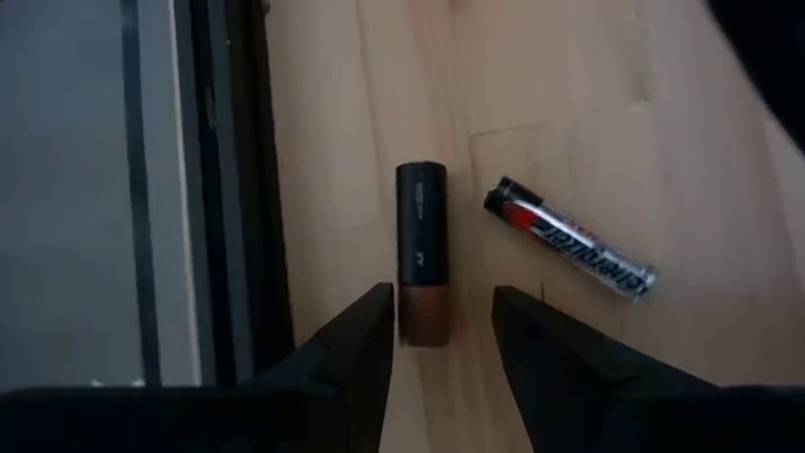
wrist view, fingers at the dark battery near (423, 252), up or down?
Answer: up
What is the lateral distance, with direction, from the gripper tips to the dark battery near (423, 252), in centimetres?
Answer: 0.6 left
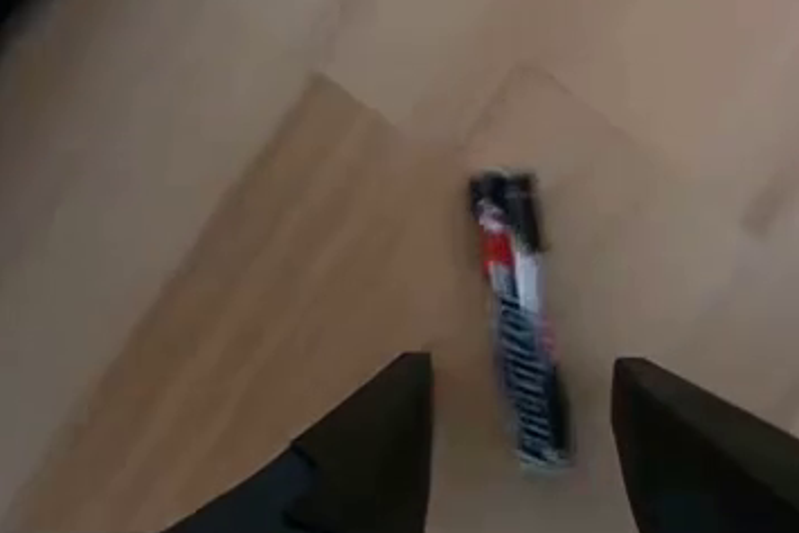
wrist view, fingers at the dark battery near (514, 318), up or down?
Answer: up
